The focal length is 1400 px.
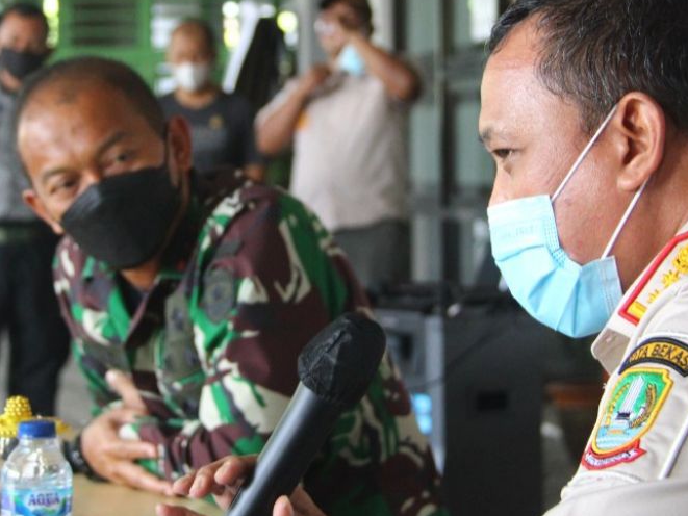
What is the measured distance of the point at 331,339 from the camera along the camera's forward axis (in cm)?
111

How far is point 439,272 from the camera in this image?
7.54 metres

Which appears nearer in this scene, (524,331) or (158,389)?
(158,389)

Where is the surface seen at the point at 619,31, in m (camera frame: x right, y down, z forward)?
(0.23, -0.19, 1.20)

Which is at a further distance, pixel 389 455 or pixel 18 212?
pixel 18 212

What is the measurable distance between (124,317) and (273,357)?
1.30 feet

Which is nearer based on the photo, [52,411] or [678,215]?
[678,215]

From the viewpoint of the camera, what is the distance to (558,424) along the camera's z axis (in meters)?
5.77

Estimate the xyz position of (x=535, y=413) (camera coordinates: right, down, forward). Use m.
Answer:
(0.56, 0.46, 4.15)

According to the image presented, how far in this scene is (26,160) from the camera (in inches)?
85.9

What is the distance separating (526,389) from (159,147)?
7.34 feet

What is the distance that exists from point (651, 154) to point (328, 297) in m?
0.96

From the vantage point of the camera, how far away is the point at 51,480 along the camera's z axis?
5.40 feet

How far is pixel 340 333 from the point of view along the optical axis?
113 centimetres

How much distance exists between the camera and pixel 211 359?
6.57 ft

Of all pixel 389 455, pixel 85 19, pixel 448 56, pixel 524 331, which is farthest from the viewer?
pixel 85 19

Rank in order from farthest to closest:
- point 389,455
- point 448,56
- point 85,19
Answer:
point 85,19 → point 448,56 → point 389,455

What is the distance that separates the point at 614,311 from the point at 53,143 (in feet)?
3.69

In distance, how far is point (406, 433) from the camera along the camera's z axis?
2.07 metres

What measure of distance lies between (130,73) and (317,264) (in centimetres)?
47

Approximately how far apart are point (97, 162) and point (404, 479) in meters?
0.66

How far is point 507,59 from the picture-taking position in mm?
1263

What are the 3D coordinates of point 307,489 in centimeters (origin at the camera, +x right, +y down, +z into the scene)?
(-5, 33, 197)
